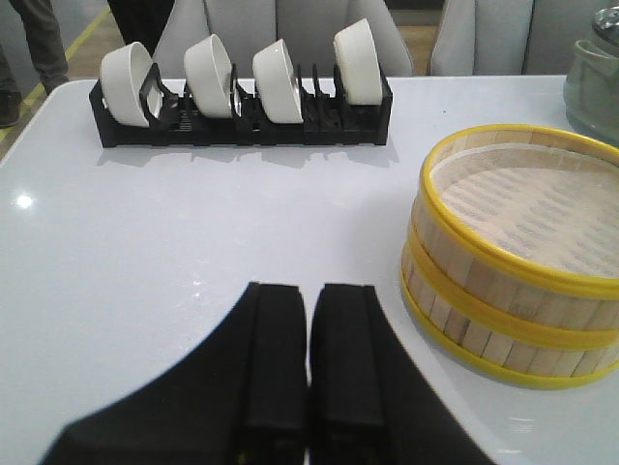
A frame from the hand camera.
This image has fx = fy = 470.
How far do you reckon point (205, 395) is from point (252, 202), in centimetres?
Somewhere around 51.7 cm.
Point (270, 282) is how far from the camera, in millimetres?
Maybe 484 mm.
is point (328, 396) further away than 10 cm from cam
No
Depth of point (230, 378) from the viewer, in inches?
Close to 3.0 in.
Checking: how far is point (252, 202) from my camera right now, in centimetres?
Somewhere near 58.5 cm.
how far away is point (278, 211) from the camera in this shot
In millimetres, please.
The depth is 573 mm.
